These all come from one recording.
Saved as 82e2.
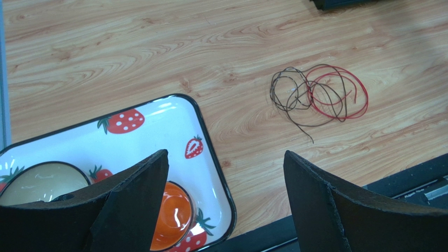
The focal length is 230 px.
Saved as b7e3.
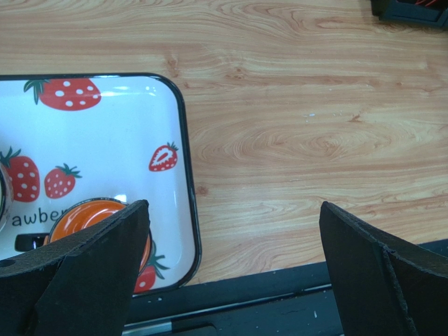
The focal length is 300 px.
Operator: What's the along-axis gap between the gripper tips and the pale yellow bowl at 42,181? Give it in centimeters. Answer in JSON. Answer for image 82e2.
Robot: {"answer_cm": 6.3}
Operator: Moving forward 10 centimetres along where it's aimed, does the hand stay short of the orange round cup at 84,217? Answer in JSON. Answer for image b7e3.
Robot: {"answer": false}
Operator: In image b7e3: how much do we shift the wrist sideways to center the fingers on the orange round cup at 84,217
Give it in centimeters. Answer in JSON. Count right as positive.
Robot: {"right_cm": -13.5}
